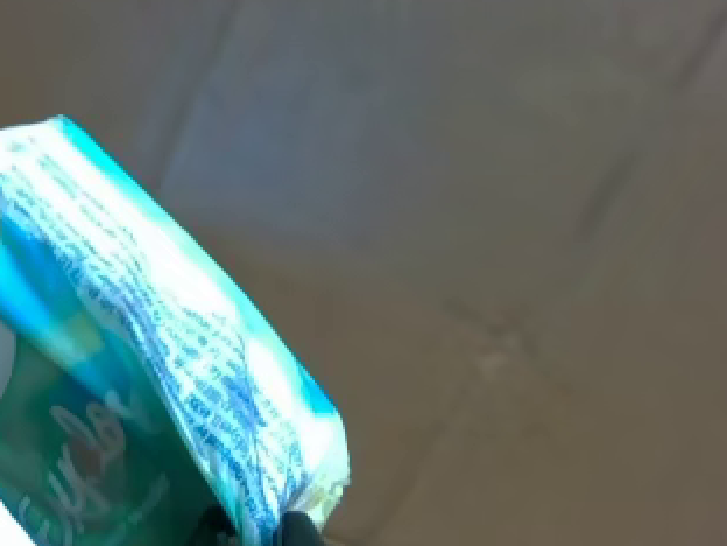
### Give the 3D distance separating the teal packet near (110, 402) and the spot at pixel (353, 243). Answer in inches.
7.7 inches

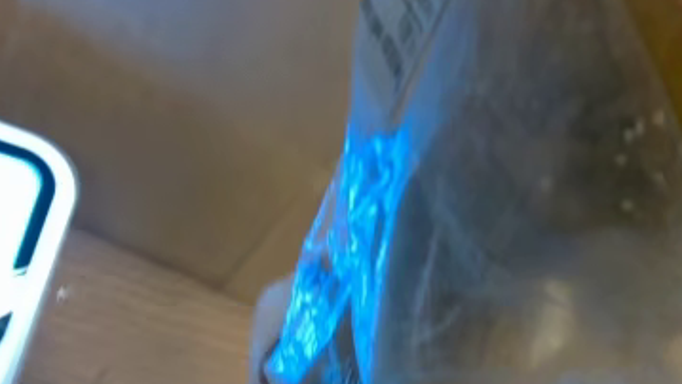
### Give the 3D distance separating the spot at pixel (202, 170) and the spot at pixel (21, 200). Answer in inches.
3.7 inches

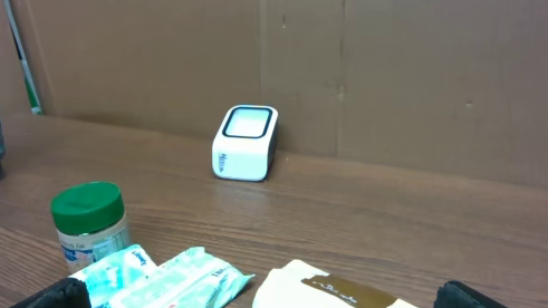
### Give the 3D distance separating the scanner near (244, 142) and the spot at pixel (401, 115). Answer in inches.
10.0 inches

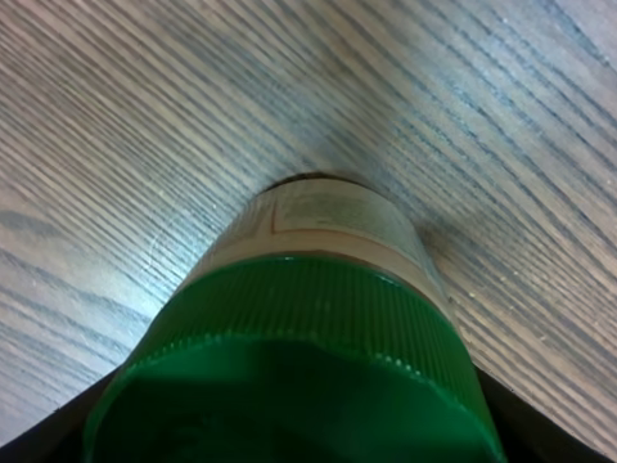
### Give the 3D distance separating the green ribbed cap near (295, 336) and the spot at pixel (206, 360). Answer in inches.
0.5 inches

